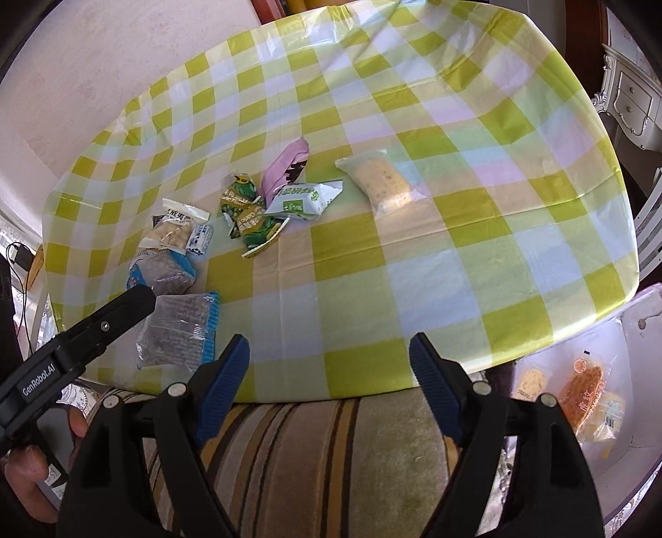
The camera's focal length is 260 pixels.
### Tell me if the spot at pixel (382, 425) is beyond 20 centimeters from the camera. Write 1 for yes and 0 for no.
0

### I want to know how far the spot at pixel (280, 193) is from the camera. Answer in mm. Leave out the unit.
212

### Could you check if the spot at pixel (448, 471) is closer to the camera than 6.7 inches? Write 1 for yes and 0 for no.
1

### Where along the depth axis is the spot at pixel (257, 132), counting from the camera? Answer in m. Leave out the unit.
0.354

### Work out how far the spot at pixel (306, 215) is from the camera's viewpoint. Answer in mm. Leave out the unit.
200

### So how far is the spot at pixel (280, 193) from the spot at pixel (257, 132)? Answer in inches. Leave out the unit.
8.8

